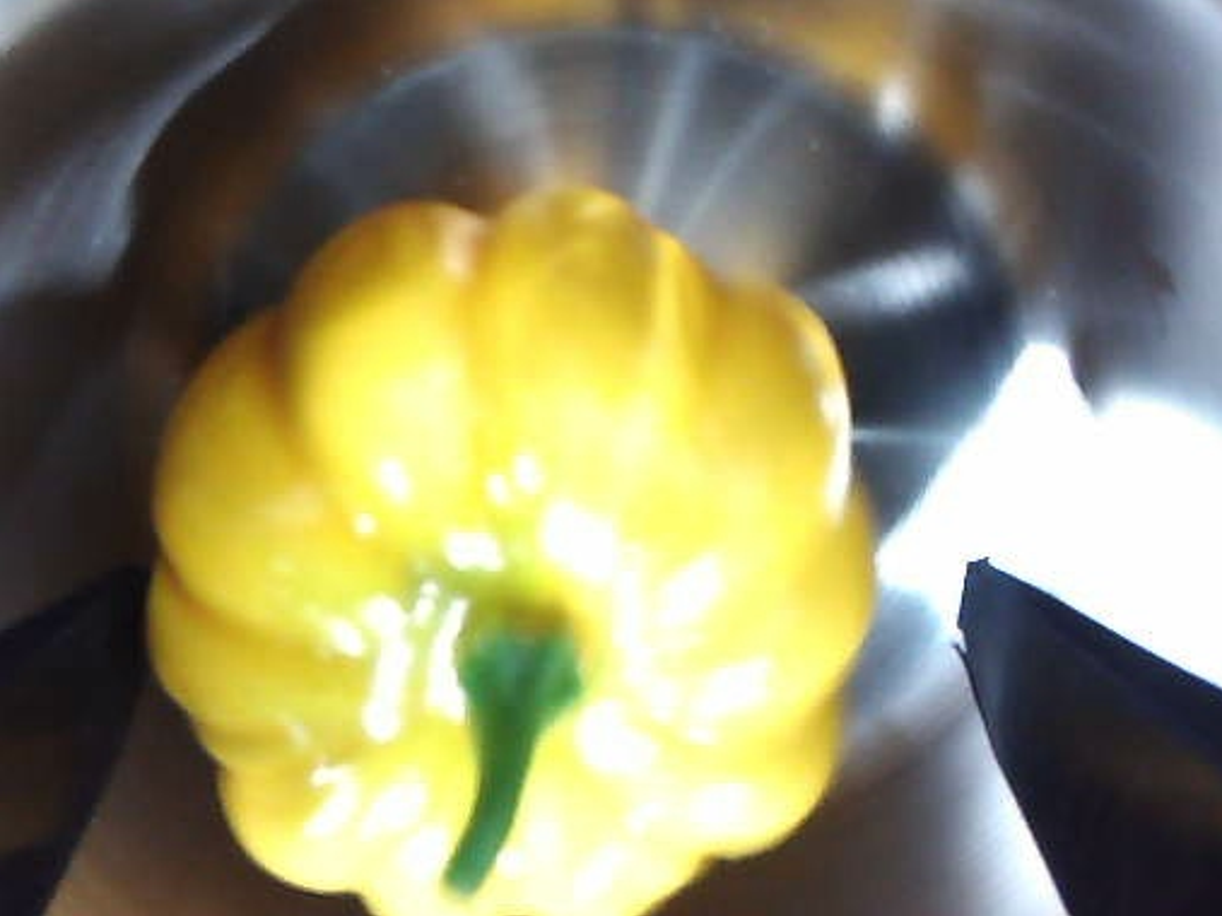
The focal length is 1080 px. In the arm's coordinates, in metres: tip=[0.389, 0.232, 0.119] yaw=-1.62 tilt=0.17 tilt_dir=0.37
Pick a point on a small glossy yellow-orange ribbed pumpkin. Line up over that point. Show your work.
Small glossy yellow-orange ribbed pumpkin: at (512, 558)
Where the gripper would land: (563, 597)
Error right in the picture ~ -0.003 m
Error up in the picture ~ 0.016 m
Picture right, in the arm's axes = (cos(yaw), sin(yaw)) = (cos(-1.62), sin(-1.62)) = (-0.049, -0.999)
Picture up, in the arm's axes = (-sin(yaw), cos(yaw)) = (0.999, -0.049)
Move = error right * picture right + error up * picture up = -0.003 * (-0.049, -0.999) + 0.016 * (0.999, -0.049) = (0.016, 0.002) m
New position = tip + move = (0.389, 0.232) + (0.016, 0.002) = (0.405, 0.234) m
Distance to move = sqrt(0.016**2 + 0.002**2) = 0.016 m
Lined up before moving (within 0.02 m)? 0.016 < 0.02, so yes
